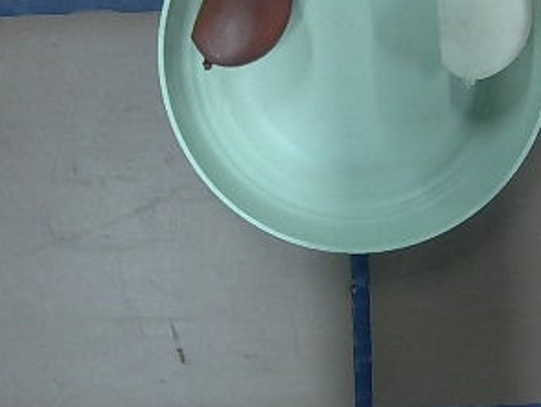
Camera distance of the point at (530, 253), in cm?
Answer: 46.6
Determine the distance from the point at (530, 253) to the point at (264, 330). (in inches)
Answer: 6.1
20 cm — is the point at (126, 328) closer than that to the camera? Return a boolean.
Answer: false
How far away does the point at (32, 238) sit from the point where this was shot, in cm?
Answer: 47.1
